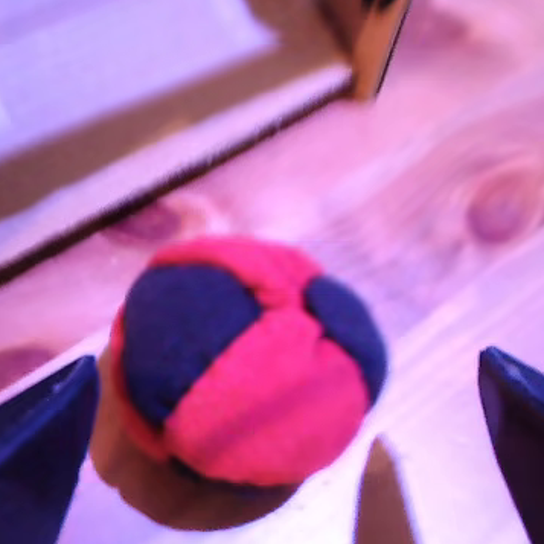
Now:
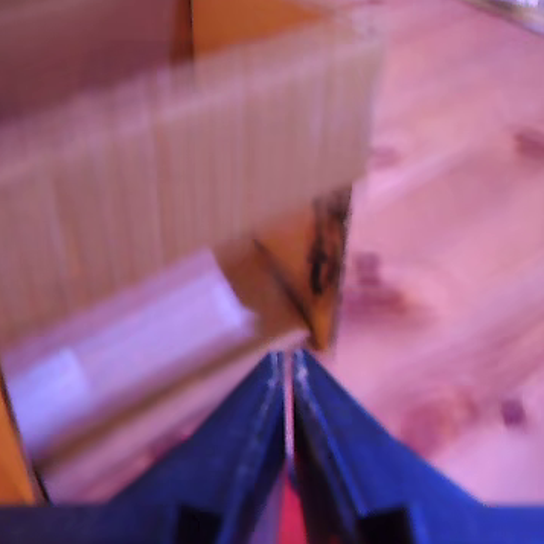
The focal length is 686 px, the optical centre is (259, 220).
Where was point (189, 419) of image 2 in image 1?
[168, 184]
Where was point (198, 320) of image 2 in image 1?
[183, 33]
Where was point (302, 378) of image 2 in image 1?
on the gripper
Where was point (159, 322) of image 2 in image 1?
[121, 29]
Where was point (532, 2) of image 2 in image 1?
out of view
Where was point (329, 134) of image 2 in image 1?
out of view
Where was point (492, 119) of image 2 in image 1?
out of view
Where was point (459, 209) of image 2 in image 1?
out of view
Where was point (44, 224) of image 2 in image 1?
out of view
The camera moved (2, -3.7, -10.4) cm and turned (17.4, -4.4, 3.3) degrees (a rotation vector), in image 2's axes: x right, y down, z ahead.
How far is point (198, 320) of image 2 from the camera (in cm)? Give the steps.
Match in image 1: (183, 33)
Lens distortion: small
With the camera's turn undone = (183, 33) rotated by (-17.4, 4.4, -3.3) degrees = (234, 249)
Disparity in y = 249 − 320 = -71 px
Pixels from centre = 249 − 220 = 29 px
Depth = (focal length × move down − pixels from centre × move ahead) / disparity = (686 × (-3.7) − 29 × (-10.4)) / (-71) = (-2538.2 − (-301.6)) / (-71) = -2236.6 / (-71) = 31.5 cm
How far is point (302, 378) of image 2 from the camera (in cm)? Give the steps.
Match in image 1: it moves with the camera, so can't triangulate
Estimated depth ≈ 11.4 cm
